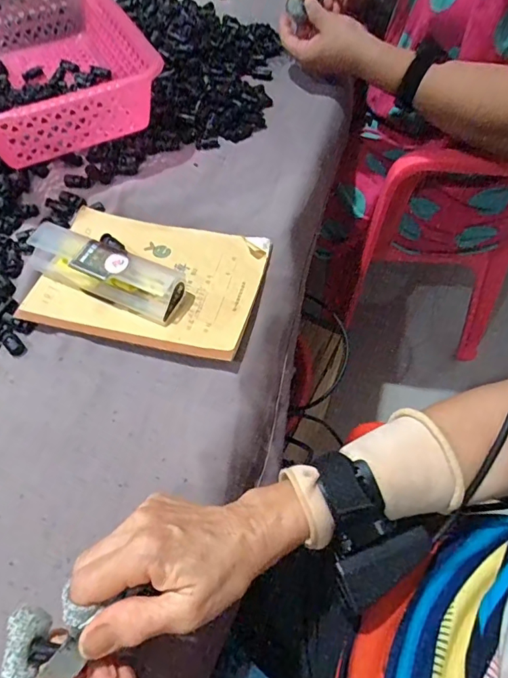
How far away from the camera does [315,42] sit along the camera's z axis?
0.587 m

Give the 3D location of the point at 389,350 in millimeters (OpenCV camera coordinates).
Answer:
(308, 27, 1060)

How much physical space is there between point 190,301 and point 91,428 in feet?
0.465

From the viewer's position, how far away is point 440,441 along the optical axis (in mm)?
316

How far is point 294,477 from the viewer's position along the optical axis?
1.013 ft

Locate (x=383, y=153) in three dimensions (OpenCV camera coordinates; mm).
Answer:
(194, -279, 702)

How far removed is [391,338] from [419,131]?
47.6cm

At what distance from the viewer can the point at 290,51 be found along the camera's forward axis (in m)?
0.621

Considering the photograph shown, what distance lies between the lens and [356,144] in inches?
26.59

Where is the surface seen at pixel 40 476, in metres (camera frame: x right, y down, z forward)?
(-0.164, 0.105, 0.354)

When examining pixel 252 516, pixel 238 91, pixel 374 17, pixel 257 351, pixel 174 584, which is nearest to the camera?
pixel 174 584

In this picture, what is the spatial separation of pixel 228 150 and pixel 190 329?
0.836 feet

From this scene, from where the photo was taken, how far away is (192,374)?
0.401 meters

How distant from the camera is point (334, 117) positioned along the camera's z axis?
2.039 feet

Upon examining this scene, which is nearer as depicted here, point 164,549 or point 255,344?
point 164,549

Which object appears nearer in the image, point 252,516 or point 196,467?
point 252,516

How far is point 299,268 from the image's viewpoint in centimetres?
48.5

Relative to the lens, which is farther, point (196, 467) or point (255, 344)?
point (255, 344)

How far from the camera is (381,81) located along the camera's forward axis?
23.79 inches

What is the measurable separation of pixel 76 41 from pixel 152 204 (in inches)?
12.62

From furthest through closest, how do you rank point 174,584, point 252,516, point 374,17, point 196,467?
point 374,17, point 196,467, point 252,516, point 174,584

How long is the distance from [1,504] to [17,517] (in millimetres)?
18

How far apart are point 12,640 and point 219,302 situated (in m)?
0.285
